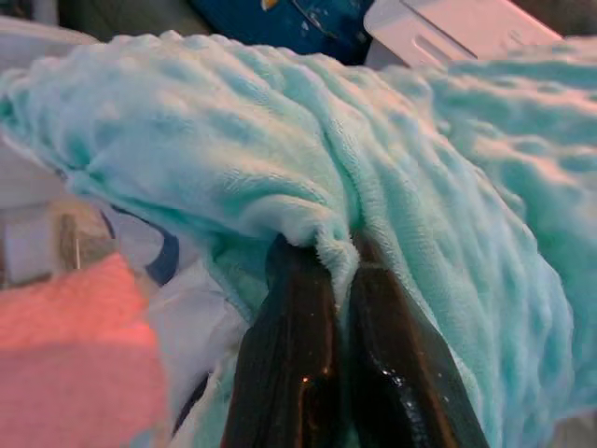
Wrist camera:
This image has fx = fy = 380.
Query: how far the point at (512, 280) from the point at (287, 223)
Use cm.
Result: Straight line: 8.7 centimetres.
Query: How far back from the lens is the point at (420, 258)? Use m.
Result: Its depth is about 0.107 metres.
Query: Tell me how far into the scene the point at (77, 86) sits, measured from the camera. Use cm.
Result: Maybe 12.7 centimetres.
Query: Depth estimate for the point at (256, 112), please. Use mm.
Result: Approximately 110 millimetres.
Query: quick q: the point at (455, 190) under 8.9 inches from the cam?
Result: Yes
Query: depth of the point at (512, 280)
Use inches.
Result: Maybe 5.0 inches.
